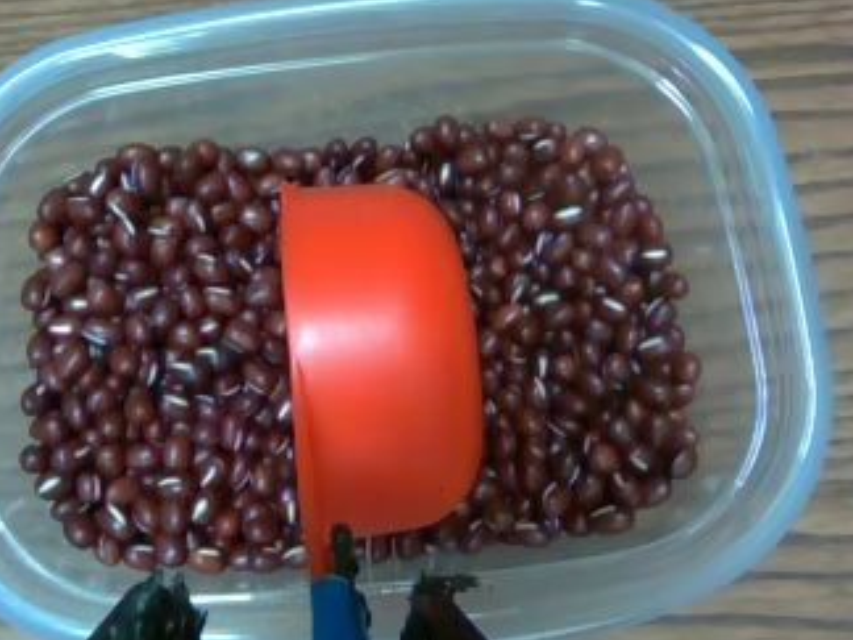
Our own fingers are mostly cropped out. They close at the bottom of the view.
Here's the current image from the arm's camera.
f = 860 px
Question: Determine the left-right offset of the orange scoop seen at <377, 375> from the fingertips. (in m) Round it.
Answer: Right by 0.01m

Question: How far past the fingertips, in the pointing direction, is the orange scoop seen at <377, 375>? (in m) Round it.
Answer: 0.04m

